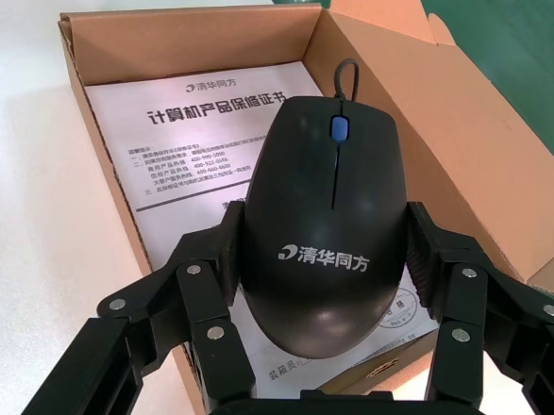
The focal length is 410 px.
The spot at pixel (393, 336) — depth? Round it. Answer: That's 23 centimeters.
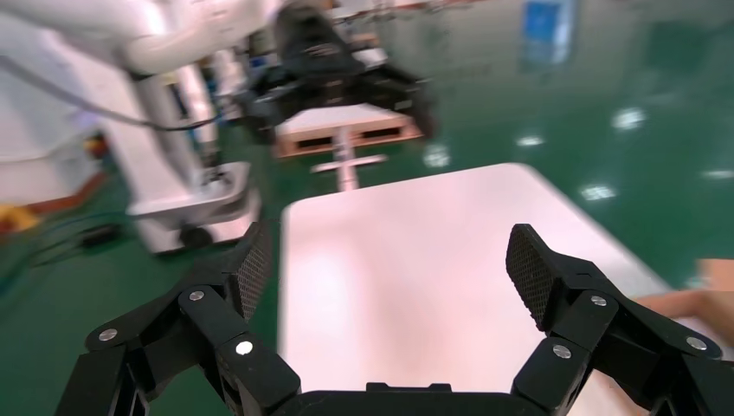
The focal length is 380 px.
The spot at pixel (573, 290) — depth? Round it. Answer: That's 11 centimeters.
